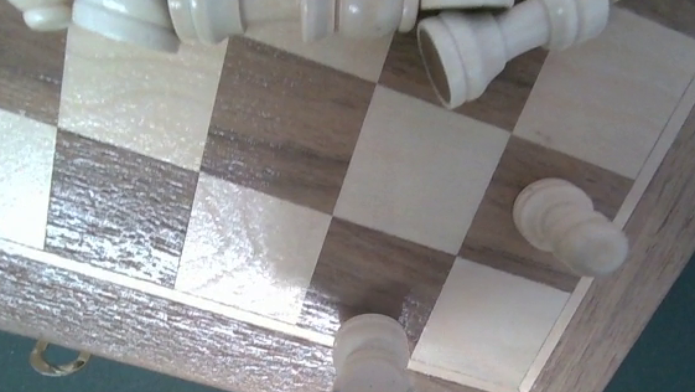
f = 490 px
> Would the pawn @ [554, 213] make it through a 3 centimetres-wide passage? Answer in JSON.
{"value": true}
